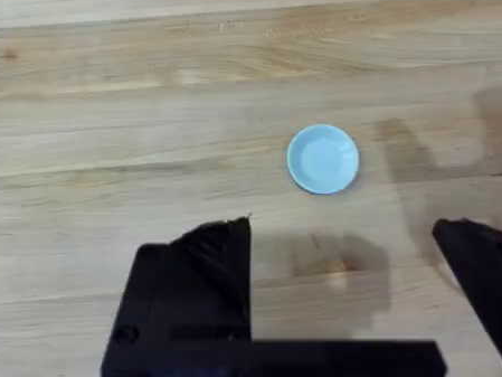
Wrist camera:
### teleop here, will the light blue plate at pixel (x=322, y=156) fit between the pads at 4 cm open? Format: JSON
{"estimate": false}

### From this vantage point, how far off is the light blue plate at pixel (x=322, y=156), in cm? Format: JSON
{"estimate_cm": 45.9}

